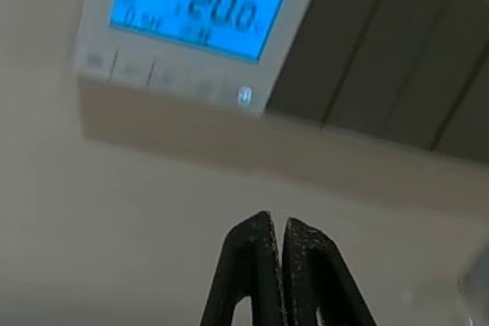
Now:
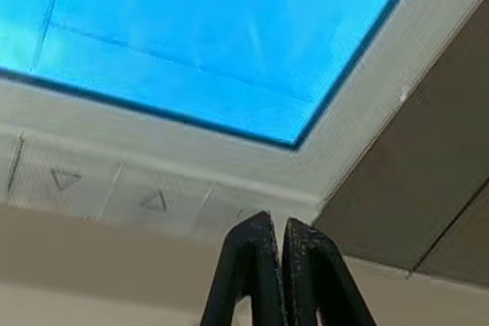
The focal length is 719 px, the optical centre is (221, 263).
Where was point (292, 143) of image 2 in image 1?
[256, 58]
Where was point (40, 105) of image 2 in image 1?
[161, 44]
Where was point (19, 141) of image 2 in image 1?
[154, 59]
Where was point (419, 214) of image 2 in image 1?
[319, 94]
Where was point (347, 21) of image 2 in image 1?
[268, 6]
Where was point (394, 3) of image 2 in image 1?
out of view
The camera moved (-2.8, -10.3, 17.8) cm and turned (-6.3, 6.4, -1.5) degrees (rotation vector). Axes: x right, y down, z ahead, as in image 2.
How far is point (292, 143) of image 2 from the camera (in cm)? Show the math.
Same point in image 1: (256, 58)
Lens distortion: small
Without the rotation = (256, 58) rotated by (6.3, -6.4, 1.5) degrees = (182, -31)
Disparity in y = -31 - 143 = -174 px
Pixels from centre = -31 - 263 = -294 px
Depth = (focal length · move down - pixels from centre · move ahead) / disparity = (719 · (-10.3) - (-294) · 17.8) / (-174) = (-7405.7 - (-5233.2)) / (-174) = -2172.5 / (-174) = 12.5 cm
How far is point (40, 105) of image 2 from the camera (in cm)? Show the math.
Same point in image 1: (161, 44)
Lens distortion: small
Without the rotation = (161, 44) rotated by (6.3, -6.4, 1.5) degrees = (82, -53)
Disparity in y = -53 - 105 = -158 px
Pixels from centre = -53 - 263 = -316 px
Depth = (focal length · move down - pixels from centre · move ahead) / disparity = (719 · (-10.3) - (-316) · 17.8) / (-158) = (-7405.7 - (-5624.8)) / (-158) = -1780.9 / (-158) = 11.3 cm
